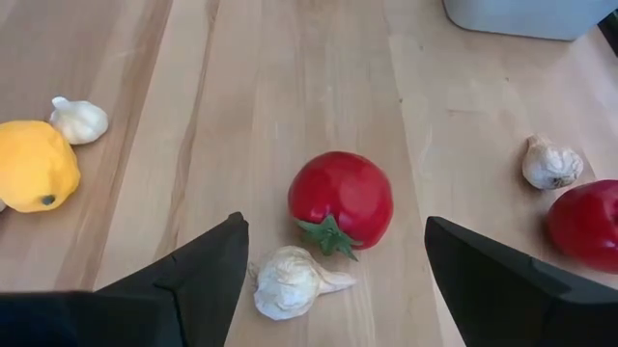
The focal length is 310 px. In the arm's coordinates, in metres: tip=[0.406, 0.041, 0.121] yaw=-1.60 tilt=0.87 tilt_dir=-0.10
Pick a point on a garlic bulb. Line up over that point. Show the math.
Garlic bulb: pixel (288, 281)
Where the gripper would land: (315, 280)
Offset right in the picture ≈ -0.017 m
Offset up in the picture ≈ -0.002 m
Picture right, in the arm's axes = (cos(yaw), sin(yaw)) = (cos(-1.60), sin(-1.60)) = (-0.029, -1.000)
Picture up, in the arm's axes = (-sin(yaw), cos(yaw)) = (1.000, -0.029)
Move = offset right × picture right + offset up × picture up = -0.017 × (-0.029, -1.000) + (-0.002) × (1.000, -0.029) = (-0.002, 0.017) m
New position = tip + move = (0.406, 0.041) + (-0.002, 0.017) = (0.404, 0.058) m
Distance to move = √((-0.002)² + 0.017²) = 0.017 m
Already lined up (within 0.02 m)? 0.017 < 0.02, so yes
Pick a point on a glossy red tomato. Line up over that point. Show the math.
Glossy red tomato: pixel (341, 200)
Where the gripper would land: (315, 280)
Offset right in the picture ≈ 0.013 m
Offset up in the picture ≈ 0.040 m
Picture right, in the arm's axes = (cos(yaw), sin(yaw)) = (cos(-1.60), sin(-1.60)) = (-0.029, -1.000)
Picture up, in the arm's axes = (-sin(yaw), cos(yaw)) = (1.000, -0.029)
Move = offset right × picture right + offset up × picture up = 0.013 × (-0.029, -1.000) + 0.040 × (1.000, -0.029) = (0.040, -0.014) m
New position = tip + move = (0.406, 0.041) + (0.040, -0.014) = (0.446, 0.027) m
Distance to move = √(0.040² + (-0.014)²) = 0.042 m
Already lined up (within 0.02 m)? 0.042 ≥ 0.02, so no
